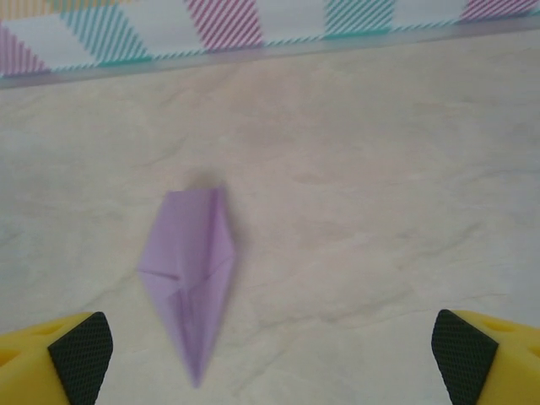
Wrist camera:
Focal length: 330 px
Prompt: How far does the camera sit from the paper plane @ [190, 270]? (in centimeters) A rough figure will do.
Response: ~36 cm

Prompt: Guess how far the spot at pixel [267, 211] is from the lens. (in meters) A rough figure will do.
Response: ~0.38 m

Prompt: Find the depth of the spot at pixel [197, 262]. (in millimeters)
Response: ~361 mm

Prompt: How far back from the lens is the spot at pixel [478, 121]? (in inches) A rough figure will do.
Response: ~15 in

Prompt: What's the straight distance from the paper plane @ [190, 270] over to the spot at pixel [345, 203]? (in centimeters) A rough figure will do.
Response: ~18 cm

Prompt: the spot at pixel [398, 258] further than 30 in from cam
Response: no

